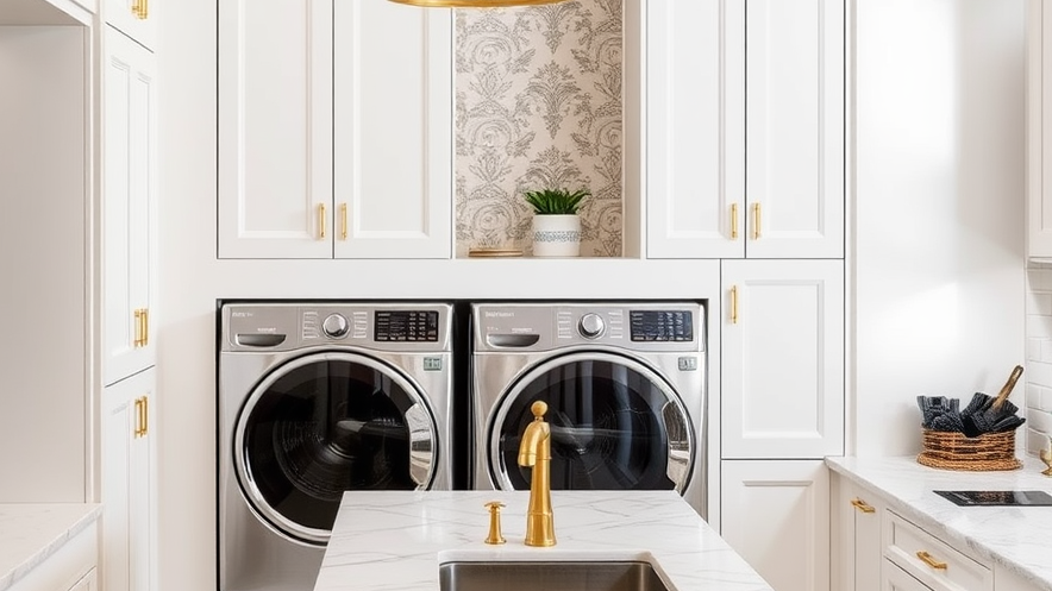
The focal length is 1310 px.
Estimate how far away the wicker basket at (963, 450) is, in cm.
344.5
